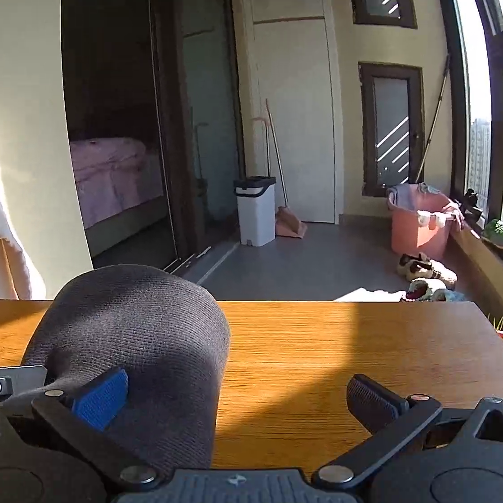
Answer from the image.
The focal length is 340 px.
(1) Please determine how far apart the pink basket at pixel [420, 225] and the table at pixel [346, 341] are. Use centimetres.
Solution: ~163.9 cm.
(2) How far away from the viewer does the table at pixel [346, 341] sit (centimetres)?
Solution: ~26.0 cm.
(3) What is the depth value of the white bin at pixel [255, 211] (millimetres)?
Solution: ~1941 mm.
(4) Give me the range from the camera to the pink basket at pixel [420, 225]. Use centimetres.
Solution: ~157.4 cm.
